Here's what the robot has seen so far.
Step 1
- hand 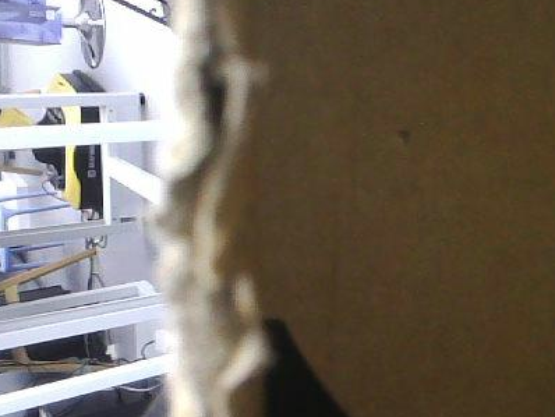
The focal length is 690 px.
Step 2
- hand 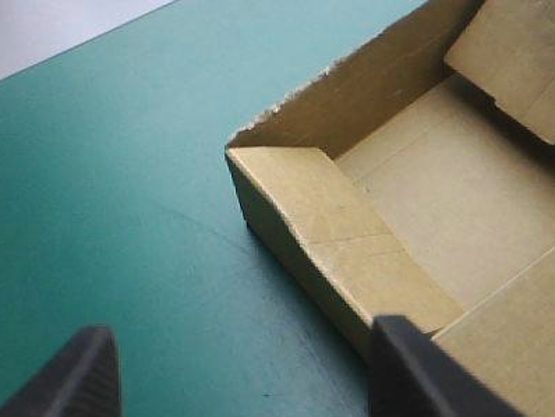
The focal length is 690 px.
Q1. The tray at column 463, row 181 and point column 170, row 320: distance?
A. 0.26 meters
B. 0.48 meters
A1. A.

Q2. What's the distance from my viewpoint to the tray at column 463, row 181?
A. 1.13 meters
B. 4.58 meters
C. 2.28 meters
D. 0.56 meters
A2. D.

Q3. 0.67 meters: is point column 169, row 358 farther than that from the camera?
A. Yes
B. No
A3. B.

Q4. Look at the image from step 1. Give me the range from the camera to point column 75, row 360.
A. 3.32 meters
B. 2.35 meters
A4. A.

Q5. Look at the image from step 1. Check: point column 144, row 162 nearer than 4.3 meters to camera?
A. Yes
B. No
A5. A.

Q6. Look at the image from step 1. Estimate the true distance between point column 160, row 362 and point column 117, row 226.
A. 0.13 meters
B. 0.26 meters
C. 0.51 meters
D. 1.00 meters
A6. D.

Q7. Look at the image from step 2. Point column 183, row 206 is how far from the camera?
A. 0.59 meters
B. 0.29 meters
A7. A.

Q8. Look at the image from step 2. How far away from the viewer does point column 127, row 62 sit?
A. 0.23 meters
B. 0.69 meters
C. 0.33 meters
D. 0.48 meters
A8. B.

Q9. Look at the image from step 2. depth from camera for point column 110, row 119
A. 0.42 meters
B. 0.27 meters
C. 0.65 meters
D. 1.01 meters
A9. C.

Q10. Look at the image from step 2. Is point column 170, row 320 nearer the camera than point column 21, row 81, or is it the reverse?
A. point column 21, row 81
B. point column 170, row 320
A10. B.

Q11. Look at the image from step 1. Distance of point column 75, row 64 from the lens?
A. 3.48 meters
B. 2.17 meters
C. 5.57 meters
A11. A.

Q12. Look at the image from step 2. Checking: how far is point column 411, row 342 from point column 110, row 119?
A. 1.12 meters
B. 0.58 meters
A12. B.

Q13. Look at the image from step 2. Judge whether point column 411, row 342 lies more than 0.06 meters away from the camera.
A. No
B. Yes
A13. B.

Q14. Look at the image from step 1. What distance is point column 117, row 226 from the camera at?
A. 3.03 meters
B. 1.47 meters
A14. A.

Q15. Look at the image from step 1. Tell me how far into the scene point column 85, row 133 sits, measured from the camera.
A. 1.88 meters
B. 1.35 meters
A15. A.

